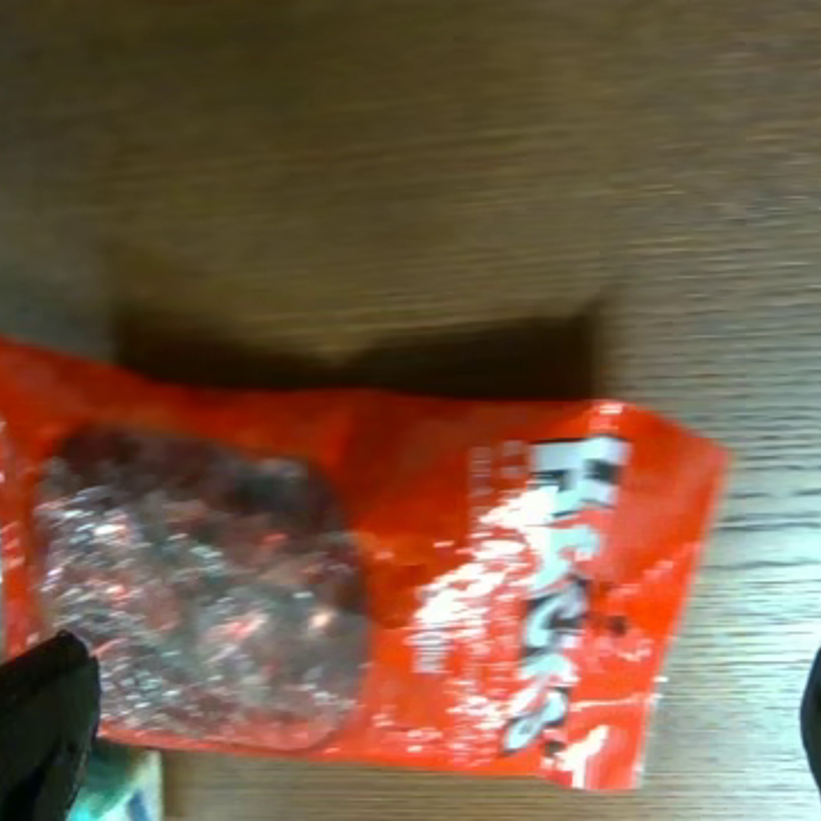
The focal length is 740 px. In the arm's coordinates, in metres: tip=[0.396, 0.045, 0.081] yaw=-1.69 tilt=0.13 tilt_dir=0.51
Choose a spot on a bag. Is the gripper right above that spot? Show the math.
Bag: at (366, 573)
Going straight down, the gripper lands at: (471, 489)
Offset right in the image ≈ -0.021 m
Offset up in the image ≈ -0.019 m
Image right, in the arm's axes = (cos(yaw), sin(yaw)) = (cos(-1.69), sin(-1.69)) = (-0.119, -0.993)
Image up, in the arm's axes = (-sin(yaw), cos(yaw)) = (0.993, -0.119)
Move = offset right × image right + offset up × image up = -0.021 × (-0.119, -0.993) + (-0.019) × (0.993, -0.119) = (-0.016, 0.023) m
Target = tip + move = (0.396, 0.045) + (-0.016, 0.023) = (0.380, 0.068) m
Distance to move = √((-0.016)² + 0.023²) = 0.028 m
Lined up (within 0.02 m)? 0.028 ≥ 0.02, so no
